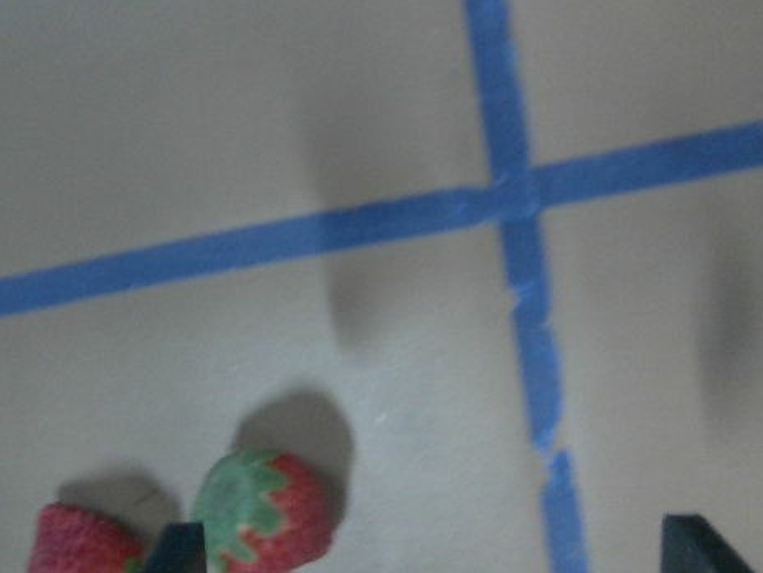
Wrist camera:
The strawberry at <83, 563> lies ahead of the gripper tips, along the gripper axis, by 29 millimeters.
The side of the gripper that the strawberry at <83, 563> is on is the left.
